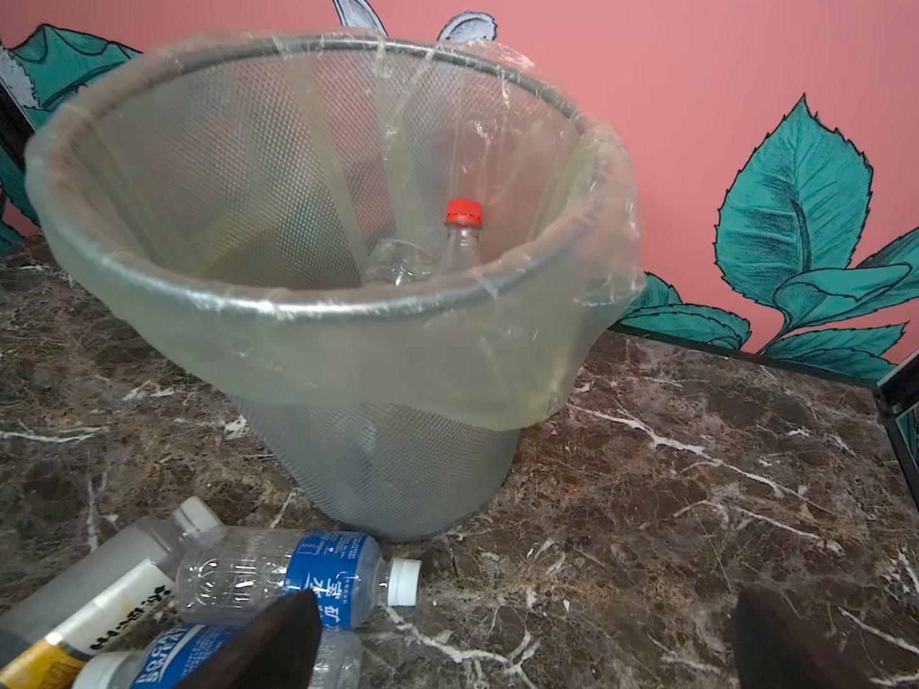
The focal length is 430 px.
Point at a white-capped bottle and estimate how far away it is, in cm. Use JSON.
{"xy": [20, 660], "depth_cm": 25.7}
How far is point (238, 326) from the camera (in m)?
0.144
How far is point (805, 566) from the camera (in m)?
0.400
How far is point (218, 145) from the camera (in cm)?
27.2
